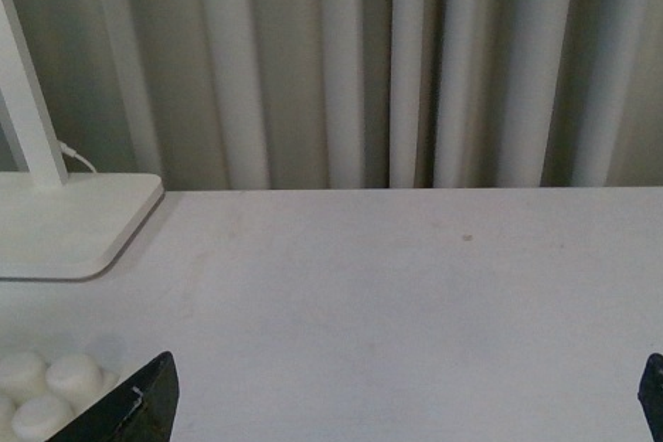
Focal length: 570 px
**In this picture, how far from the camera is the smooth white slab at [410, 364]? Roughly is fine.**
Maybe 340 millimeters.

**what's the side-to-side gap from the fingers to the smooth white slab at [410, 364]
Roughly is fine.**
For the smooth white slab at [410, 364]: 26 millimeters right.

